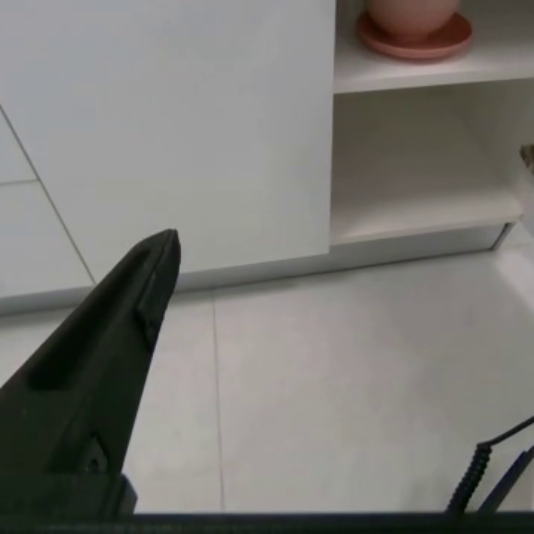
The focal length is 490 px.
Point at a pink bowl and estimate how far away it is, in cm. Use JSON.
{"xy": [408, 24], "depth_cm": 67.7}
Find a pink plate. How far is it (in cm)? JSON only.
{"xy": [450, 37], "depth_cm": 69.6}
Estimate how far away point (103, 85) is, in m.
0.567
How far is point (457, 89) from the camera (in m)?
1.027
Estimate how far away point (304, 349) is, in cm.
84.2
